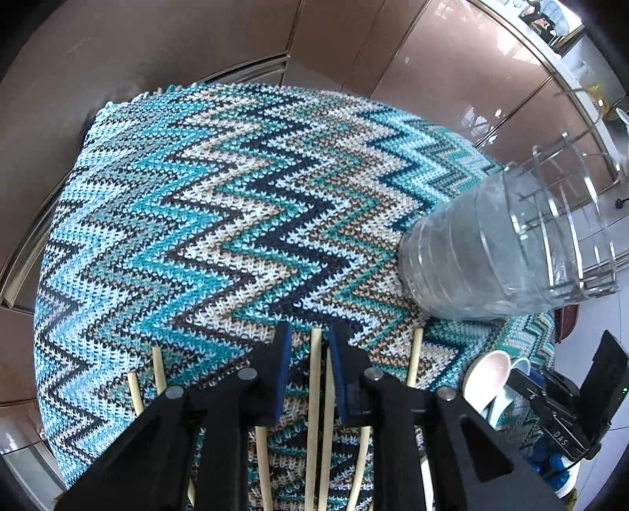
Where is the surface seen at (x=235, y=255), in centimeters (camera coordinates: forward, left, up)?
(13.3, 4.3, 0.6)

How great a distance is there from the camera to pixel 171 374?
0.11 metres

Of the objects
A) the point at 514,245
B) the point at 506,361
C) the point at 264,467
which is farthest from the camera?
the point at 506,361

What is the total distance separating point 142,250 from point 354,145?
174mm

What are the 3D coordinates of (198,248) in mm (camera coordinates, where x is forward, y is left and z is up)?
(129, 65, 10)

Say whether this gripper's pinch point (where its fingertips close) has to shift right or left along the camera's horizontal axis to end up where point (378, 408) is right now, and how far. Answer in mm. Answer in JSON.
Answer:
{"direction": "right", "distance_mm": 22}

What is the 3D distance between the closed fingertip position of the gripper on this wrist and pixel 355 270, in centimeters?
4.6

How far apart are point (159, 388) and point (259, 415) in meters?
0.08

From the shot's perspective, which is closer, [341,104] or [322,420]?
[322,420]

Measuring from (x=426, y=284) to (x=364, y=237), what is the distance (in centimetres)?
5.1

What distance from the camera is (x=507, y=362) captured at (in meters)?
0.13

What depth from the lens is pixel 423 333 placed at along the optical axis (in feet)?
0.49

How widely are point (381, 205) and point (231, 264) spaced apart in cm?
11.3

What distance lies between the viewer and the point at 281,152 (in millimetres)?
160

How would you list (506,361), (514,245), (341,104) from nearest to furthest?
(514,245), (506,361), (341,104)

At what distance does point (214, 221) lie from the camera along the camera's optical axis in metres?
0.14

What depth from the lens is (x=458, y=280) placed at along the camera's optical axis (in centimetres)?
10.8

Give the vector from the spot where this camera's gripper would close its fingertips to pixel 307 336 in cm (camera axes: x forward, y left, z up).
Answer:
(0.0, 0.2, -0.5)

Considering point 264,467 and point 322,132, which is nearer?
point 264,467

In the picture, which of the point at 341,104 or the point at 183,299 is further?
the point at 341,104

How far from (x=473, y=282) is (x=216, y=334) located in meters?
0.14

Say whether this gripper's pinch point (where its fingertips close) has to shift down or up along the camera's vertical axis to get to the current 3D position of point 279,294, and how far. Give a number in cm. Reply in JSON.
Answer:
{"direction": "up", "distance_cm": 1.8}

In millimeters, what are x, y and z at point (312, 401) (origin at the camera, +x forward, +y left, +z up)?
(118, -1, -75)

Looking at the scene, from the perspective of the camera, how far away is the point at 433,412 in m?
0.06

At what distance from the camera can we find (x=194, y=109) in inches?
6.06

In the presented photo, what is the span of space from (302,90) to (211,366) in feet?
0.77

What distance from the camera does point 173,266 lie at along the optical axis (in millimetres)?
122
